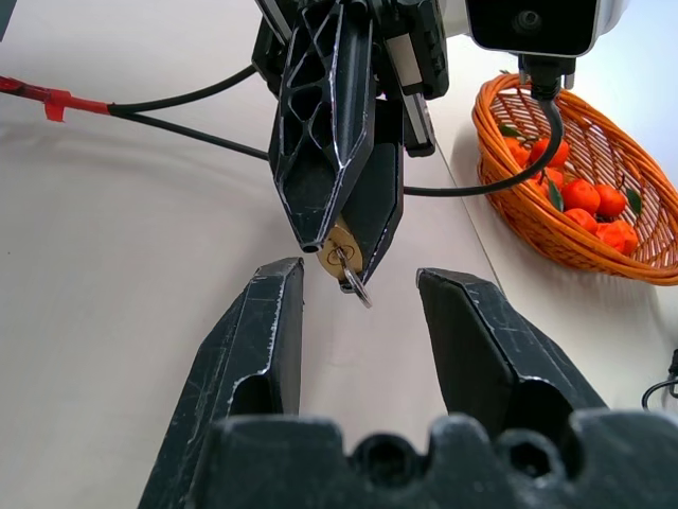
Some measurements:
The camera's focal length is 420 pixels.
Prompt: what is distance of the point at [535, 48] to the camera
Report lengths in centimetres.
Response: The point at [535, 48] sits about 14.1 cm away.

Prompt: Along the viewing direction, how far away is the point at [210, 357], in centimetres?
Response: The camera is 6.7 cm from the point at [210, 357].

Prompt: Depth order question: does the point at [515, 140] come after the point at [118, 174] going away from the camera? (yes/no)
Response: yes

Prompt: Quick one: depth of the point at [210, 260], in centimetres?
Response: I'd say 25.4 cm.

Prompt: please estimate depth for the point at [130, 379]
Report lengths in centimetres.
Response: Looks like 20.0 cm.

